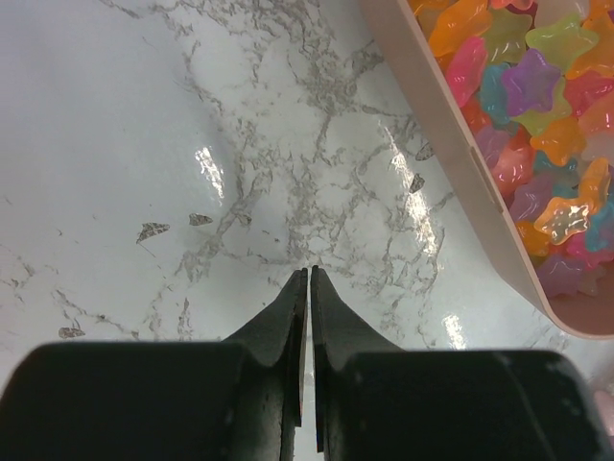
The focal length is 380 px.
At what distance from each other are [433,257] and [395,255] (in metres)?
0.018

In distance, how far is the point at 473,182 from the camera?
128 millimetres

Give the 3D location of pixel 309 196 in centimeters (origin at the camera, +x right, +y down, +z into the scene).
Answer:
(-0.1, -1.5, 15.7)

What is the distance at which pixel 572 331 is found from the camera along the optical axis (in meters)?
0.141

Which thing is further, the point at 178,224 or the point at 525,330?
the point at 525,330

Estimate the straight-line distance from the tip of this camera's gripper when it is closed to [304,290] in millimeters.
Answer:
30

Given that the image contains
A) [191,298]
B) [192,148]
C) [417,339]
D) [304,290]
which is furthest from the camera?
[417,339]

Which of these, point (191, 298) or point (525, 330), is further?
point (525, 330)

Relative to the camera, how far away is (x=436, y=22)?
0.115m

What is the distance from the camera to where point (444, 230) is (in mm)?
169

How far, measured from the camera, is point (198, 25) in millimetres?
130

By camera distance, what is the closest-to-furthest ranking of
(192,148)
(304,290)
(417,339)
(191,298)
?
(304,290)
(192,148)
(191,298)
(417,339)

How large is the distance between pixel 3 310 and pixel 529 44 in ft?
0.748

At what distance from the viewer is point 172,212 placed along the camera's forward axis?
0.499ft

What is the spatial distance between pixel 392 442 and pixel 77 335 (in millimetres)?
180

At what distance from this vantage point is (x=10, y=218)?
0.477 feet

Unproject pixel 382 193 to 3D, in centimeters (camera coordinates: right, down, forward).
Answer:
(3.0, -1.6, 16.0)

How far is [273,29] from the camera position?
0.133 meters

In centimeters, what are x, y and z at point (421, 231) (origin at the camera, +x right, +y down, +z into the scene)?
(4.9, 0.0, 16.8)

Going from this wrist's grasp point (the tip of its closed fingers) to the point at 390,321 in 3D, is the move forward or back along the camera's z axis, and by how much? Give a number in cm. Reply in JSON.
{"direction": "forward", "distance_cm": 3.4}

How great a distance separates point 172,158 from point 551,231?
153 millimetres

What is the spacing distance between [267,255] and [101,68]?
93 mm

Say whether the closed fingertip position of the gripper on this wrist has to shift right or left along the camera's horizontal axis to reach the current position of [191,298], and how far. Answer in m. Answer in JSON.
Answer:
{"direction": "left", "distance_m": 0.052}

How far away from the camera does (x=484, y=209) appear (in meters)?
0.136

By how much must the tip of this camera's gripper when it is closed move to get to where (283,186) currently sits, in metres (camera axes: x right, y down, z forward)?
(-0.010, -0.037, 0.005)

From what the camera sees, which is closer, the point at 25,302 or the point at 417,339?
the point at 25,302

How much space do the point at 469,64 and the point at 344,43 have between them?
45 millimetres
